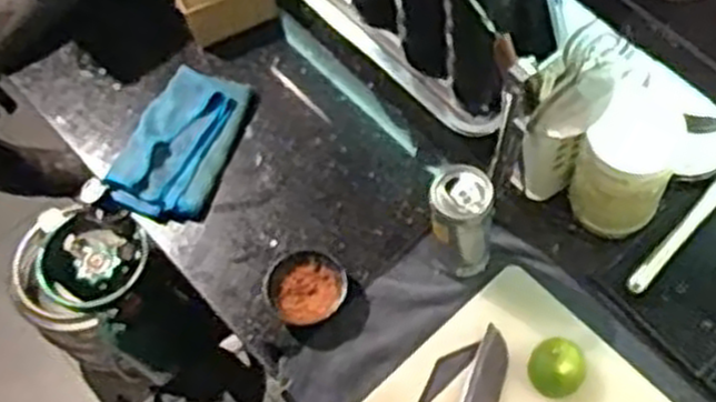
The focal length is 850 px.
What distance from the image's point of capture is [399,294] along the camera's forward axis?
2.752 ft

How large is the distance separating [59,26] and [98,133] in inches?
6.00

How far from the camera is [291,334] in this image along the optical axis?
84.7 centimetres

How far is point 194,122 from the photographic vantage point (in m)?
0.936

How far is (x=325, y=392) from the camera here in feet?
2.615

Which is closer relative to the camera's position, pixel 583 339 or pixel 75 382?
pixel 583 339

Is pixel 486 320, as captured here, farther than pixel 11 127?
No

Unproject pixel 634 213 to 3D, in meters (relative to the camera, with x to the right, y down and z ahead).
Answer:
(0.257, 0.012, 0.772)

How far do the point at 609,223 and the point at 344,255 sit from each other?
266 mm

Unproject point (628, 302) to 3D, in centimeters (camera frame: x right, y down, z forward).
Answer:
(26.2, 9.9, 80.2)

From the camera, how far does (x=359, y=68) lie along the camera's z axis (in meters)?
0.991

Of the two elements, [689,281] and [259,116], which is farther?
[259,116]

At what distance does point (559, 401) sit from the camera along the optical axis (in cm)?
75.8

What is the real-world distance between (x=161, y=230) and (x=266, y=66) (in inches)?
9.03

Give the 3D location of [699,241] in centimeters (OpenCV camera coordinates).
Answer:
(33.6, 4.0, 80.8)

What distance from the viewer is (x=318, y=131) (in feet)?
3.113

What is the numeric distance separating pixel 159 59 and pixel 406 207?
1.104 feet

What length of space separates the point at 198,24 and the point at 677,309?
590mm

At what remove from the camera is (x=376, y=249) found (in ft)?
2.849

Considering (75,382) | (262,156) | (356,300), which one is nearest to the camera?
(356,300)

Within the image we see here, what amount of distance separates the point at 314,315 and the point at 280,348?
47mm

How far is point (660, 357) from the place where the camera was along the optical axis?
0.777m

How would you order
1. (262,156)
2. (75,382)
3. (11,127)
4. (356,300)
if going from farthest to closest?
(75,382) > (11,127) > (262,156) > (356,300)
